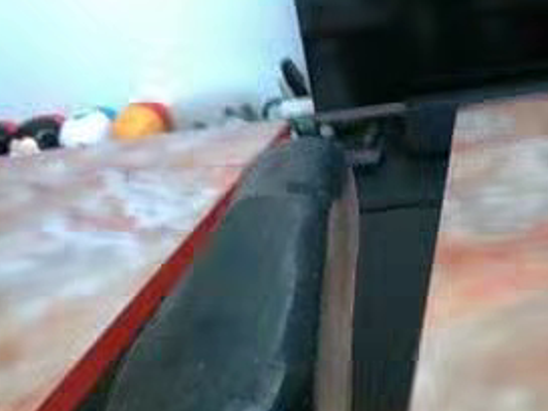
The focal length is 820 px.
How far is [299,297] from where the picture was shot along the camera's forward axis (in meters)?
0.065

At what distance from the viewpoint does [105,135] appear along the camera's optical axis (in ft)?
4.986

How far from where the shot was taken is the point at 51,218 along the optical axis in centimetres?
76.2

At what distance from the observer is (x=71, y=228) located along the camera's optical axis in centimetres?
71.3

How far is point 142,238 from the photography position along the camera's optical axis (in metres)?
0.650

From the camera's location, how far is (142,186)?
809 mm

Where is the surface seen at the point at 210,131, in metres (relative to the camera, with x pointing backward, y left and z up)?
(-0.978, 0.072, 0.086)

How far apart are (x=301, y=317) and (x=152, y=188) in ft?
2.427

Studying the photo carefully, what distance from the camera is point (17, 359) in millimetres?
479

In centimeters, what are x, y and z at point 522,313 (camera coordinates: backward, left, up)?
(-41.7, -13.1, -5.8)

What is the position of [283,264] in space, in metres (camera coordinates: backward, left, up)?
(-0.068, -0.001, -0.005)

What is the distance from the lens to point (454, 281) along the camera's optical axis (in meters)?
0.474

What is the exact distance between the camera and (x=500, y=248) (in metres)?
0.505
